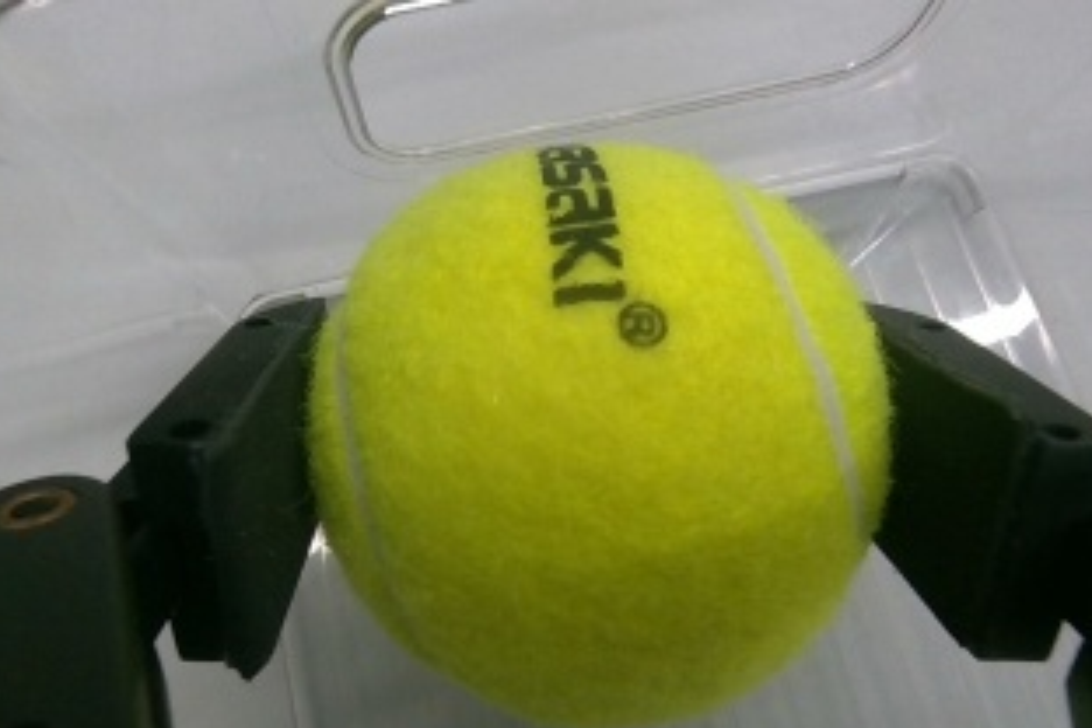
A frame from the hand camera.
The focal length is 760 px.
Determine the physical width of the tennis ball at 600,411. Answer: 65 millimetres
